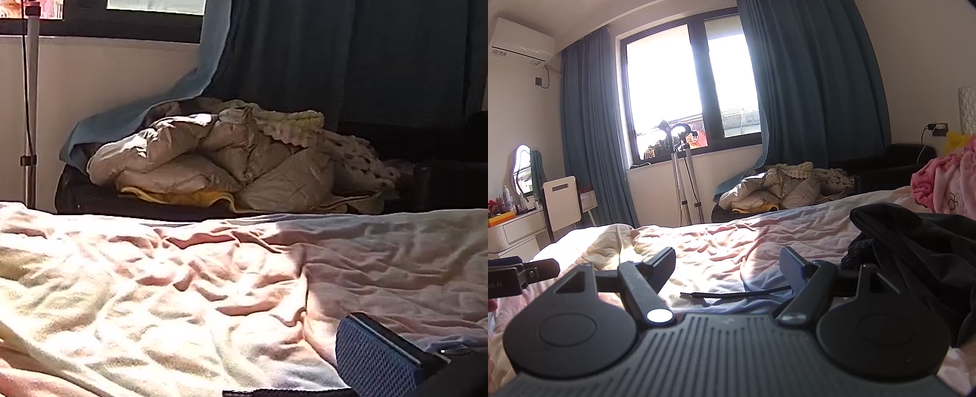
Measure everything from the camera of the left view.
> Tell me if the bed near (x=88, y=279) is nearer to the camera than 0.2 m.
nope
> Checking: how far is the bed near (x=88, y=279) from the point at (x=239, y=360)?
170 mm
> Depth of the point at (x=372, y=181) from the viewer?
1582 mm
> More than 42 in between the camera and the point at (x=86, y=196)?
yep
